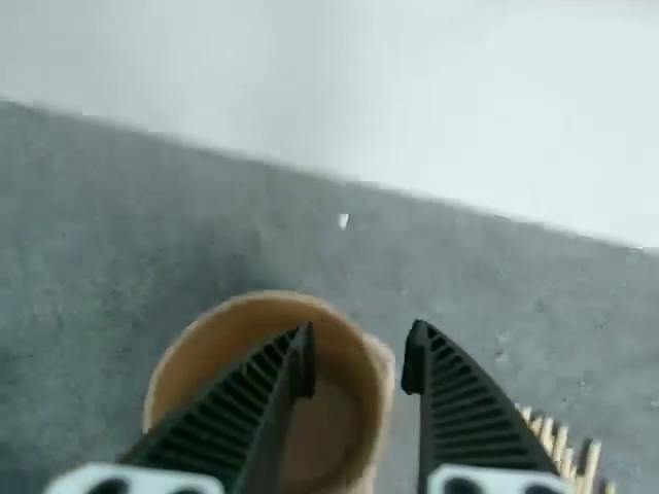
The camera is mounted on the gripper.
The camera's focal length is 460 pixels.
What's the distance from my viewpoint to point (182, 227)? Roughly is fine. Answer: 41 centimetres
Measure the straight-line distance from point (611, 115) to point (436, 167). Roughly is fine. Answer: 13 centimetres
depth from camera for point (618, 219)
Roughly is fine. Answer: 38 centimetres
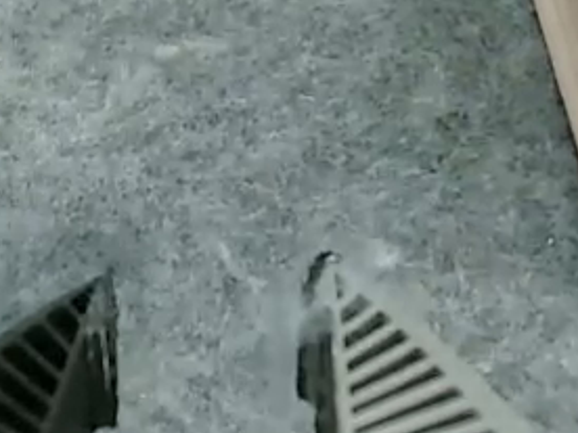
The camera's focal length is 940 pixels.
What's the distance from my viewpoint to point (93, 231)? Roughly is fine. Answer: 19 centimetres
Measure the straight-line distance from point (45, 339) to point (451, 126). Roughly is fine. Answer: 10 centimetres
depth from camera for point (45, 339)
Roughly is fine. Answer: 12 centimetres
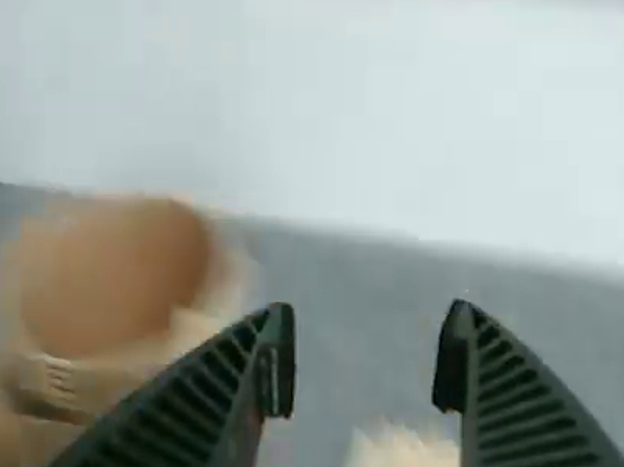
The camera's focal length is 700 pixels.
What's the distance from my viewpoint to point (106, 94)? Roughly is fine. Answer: 49 centimetres
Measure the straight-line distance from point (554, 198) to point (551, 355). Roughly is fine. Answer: 10 centimetres
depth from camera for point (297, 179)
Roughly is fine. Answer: 50 centimetres
